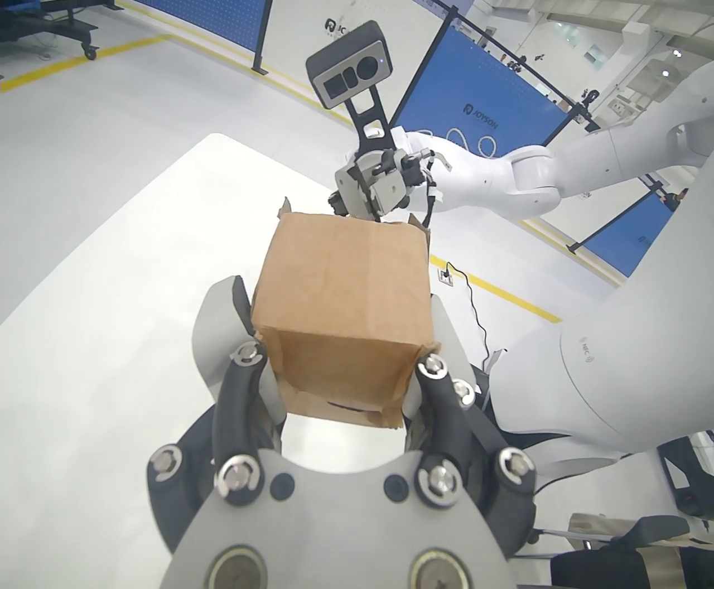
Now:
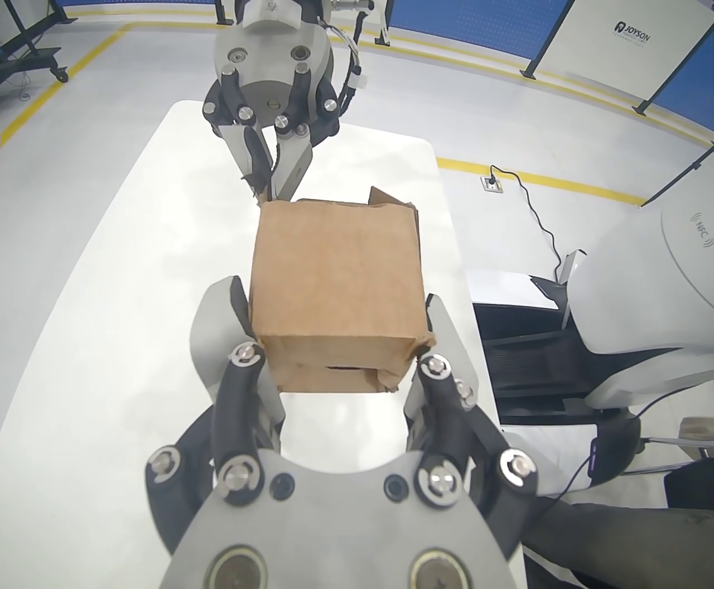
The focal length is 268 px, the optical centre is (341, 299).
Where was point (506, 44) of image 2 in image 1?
hidden
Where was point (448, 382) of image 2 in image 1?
on the gripper
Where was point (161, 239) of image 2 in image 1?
[173, 244]
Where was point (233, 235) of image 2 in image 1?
[238, 260]
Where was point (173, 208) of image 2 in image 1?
[190, 221]
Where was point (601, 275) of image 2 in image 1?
[516, 369]
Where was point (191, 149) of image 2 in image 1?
[217, 177]
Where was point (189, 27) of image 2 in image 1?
[225, 62]
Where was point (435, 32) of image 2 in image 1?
hidden
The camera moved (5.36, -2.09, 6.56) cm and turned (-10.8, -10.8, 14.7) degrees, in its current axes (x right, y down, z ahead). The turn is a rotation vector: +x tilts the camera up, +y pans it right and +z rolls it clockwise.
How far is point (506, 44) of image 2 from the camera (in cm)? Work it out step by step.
Match in image 1: hidden, so can't triangulate
Depth by eye ≈ 223.8 cm
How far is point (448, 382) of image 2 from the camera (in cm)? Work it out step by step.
Match in image 1: it moves with the camera, so can't triangulate
Depth by eye ≈ 8.5 cm
